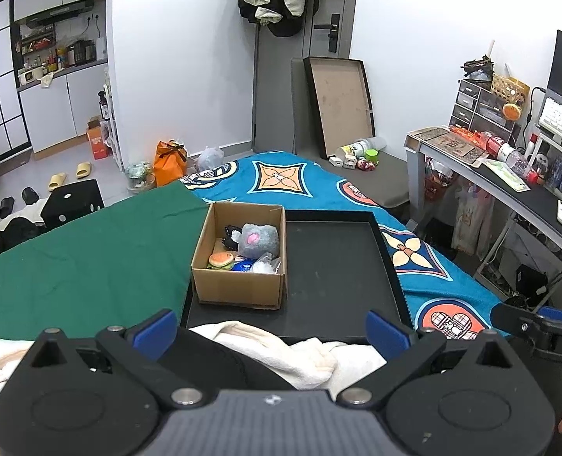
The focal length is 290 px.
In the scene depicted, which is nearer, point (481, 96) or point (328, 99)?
point (481, 96)

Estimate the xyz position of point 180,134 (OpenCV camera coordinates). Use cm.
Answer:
(-63.0, -60.4, 170.2)

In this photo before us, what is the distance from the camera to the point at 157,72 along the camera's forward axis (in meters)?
1.394

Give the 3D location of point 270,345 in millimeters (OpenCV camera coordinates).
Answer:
(-16, 175, 409)

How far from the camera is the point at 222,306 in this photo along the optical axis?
509 millimetres

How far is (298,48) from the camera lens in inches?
54.91

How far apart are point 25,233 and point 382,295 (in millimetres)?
1528

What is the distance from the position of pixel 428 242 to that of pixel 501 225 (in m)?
0.294

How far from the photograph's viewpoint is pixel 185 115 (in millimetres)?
1657

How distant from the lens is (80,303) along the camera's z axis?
48.6 cm

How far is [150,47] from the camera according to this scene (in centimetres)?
127.6

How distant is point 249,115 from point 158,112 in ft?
2.179

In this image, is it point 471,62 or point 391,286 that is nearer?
point 391,286

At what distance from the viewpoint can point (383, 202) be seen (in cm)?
86.6

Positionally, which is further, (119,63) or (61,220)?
(119,63)

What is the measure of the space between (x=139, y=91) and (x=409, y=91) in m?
1.408

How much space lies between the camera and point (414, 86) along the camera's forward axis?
3.269 ft

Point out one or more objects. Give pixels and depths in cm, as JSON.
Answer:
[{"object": "small burger-shaped toy", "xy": [221, 261], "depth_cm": 54.1}, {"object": "shallow black tray", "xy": [337, 271], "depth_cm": 59.7}, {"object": "cardboard box", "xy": [241, 290], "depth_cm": 46.9}, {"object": "cream towel", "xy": [275, 349], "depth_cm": 40.5}, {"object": "grey plush toy", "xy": [258, 240], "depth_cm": 53.3}]
